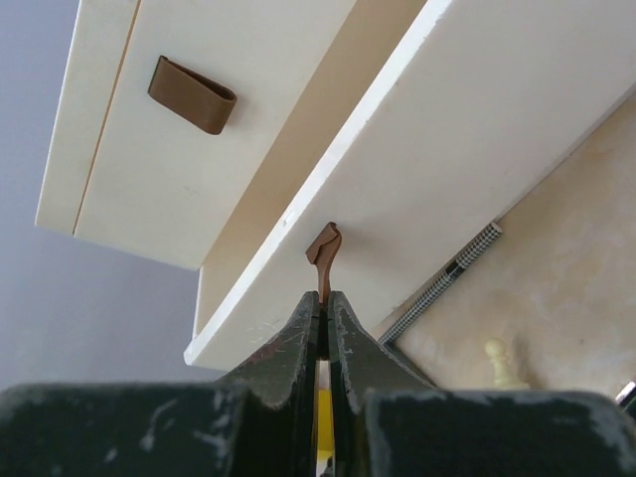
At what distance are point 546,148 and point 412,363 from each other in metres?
0.18

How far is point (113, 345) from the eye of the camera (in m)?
0.57

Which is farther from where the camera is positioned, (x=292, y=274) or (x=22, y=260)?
(x=22, y=260)

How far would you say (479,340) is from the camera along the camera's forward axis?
0.847 feet

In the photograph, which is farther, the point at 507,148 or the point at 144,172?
the point at 144,172

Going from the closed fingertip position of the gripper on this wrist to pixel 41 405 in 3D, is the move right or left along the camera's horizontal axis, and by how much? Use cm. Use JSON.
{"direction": "left", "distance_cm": 2.4}

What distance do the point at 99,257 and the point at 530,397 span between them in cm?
58.4

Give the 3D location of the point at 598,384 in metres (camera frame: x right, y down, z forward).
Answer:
(0.130, 0.067, 0.190)

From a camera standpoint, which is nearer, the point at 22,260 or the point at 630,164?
the point at 630,164

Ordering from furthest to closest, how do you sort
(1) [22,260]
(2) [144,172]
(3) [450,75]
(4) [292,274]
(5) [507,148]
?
(1) [22,260], (2) [144,172], (4) [292,274], (5) [507,148], (3) [450,75]

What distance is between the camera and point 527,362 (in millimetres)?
225

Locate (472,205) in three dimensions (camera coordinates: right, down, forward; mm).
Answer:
(68, -15, 185)

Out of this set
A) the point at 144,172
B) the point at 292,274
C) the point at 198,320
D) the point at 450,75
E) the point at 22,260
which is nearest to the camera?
the point at 450,75

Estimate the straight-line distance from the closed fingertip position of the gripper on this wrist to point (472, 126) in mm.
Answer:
81

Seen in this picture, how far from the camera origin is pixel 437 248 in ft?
0.66

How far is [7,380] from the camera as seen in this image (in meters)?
0.53

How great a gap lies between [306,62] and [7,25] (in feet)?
1.45

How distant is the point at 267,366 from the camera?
0.276 feet

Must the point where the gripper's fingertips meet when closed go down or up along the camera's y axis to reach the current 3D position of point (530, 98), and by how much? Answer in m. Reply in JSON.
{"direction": "up", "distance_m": 0.072}

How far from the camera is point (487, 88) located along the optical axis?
0.14m

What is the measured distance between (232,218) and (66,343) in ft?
1.30

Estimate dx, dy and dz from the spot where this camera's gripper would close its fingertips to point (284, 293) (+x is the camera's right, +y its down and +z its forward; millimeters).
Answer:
(-18, 4, 50)

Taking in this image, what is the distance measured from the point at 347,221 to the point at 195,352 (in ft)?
0.39

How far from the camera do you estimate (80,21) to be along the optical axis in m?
0.18

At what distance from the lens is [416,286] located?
0.22 m

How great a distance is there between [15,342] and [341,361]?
582 millimetres

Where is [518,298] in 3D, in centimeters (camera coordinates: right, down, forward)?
(11.6, 3.5, 24.3)
